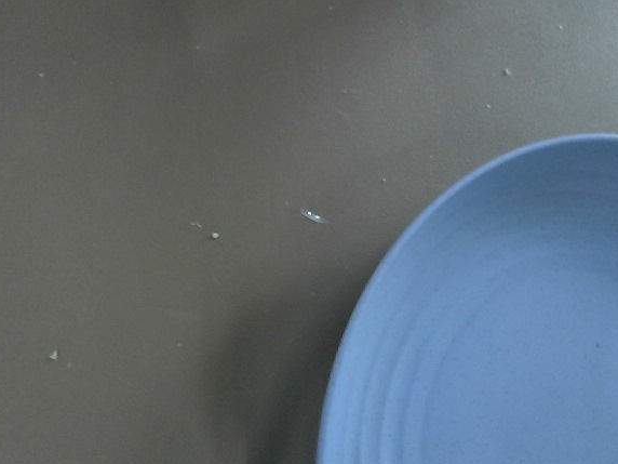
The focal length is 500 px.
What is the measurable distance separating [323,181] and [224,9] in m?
0.073

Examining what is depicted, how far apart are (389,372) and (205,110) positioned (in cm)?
11.3

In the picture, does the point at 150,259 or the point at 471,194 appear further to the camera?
the point at 471,194

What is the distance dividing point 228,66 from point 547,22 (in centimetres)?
14.3

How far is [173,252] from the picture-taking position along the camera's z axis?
16.9 centimetres

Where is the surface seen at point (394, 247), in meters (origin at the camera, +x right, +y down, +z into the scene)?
(0.031, 0.006, 0.184)

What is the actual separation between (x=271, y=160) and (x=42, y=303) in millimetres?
89

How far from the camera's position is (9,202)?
15.9 centimetres

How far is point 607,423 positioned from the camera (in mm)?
195

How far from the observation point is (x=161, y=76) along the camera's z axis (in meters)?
0.177

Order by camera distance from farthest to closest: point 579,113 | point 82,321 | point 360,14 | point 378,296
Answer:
point 579,113, point 360,14, point 378,296, point 82,321

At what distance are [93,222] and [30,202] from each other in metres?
0.020

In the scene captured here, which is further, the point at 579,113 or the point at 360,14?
the point at 579,113

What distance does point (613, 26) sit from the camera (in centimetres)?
23.2

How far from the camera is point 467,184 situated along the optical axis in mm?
190

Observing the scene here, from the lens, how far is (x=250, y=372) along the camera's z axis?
170mm

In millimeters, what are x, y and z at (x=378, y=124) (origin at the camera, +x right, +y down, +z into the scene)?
(27, -41, 195)

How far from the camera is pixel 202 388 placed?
0.541ft

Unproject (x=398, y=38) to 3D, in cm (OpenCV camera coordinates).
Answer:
(3.5, -7.7, 20.3)

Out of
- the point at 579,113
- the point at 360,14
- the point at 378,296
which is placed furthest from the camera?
the point at 579,113

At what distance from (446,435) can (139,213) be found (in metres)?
0.133

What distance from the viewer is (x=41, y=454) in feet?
0.494

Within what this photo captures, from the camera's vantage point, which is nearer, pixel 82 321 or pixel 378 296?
pixel 82 321
